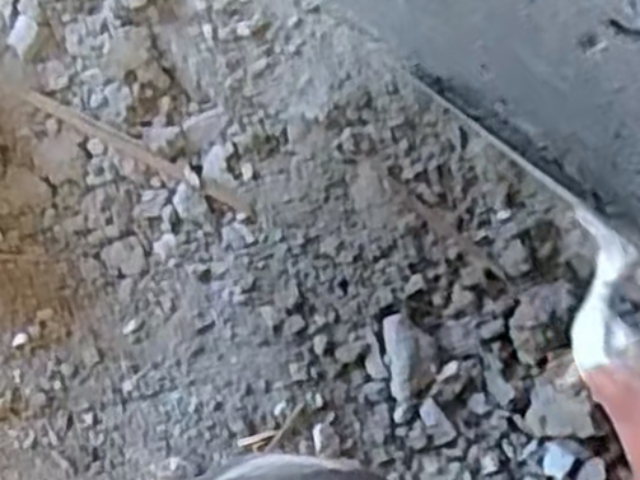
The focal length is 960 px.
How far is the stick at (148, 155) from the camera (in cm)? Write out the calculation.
Endpoints: (22, 92), (252, 210)
True span ≈ 14.8 cm
Apparent span = √((252 − 22)² + (210 − 92)²) = 259 px
Depth = focal length × true span / apparent span = 960 × 14.8 / 259 = 54.9 cm
